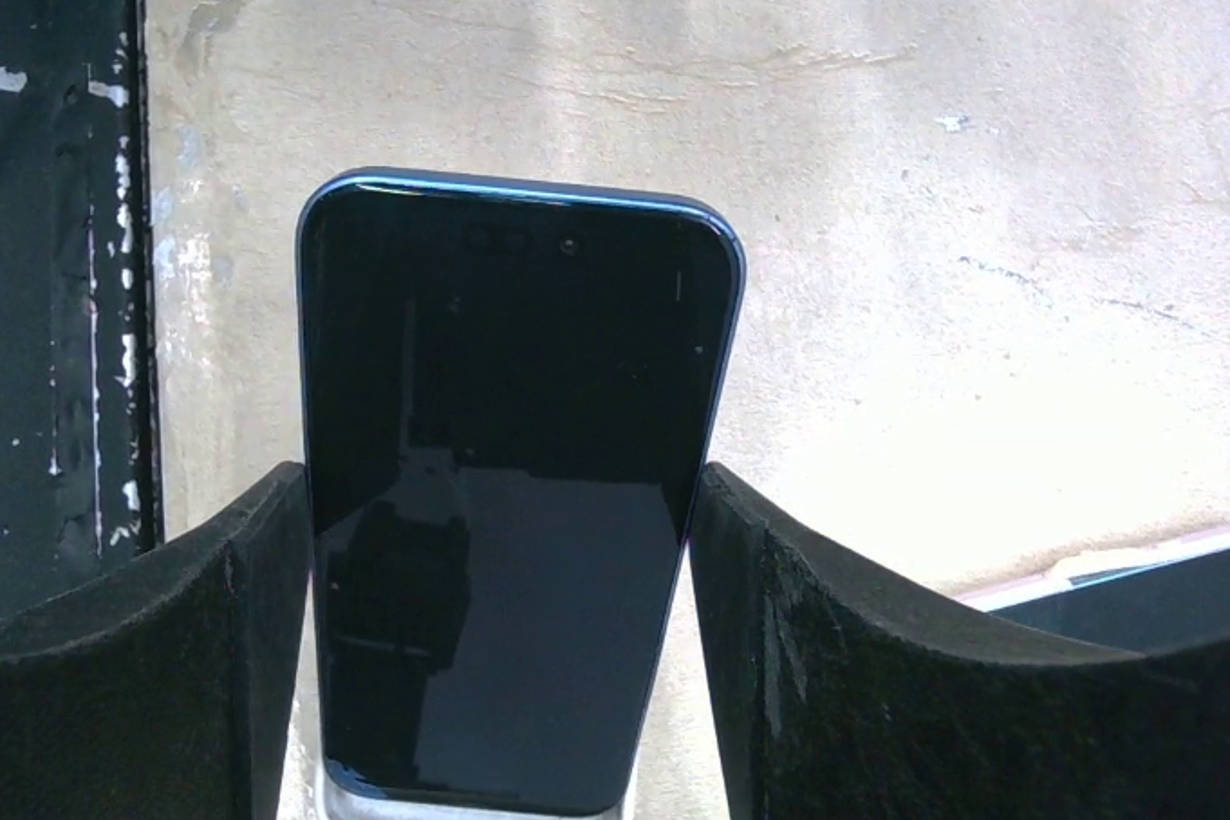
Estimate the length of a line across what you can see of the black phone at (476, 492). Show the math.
Real size: about 6.8 cm
Edges: (308, 477), (689, 512)
Apparent size = sqrt((689 - 308)^2 + (512 - 477)^2) = 383 px
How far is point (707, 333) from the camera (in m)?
0.123
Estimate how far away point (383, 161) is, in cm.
21.5
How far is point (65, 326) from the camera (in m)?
0.204
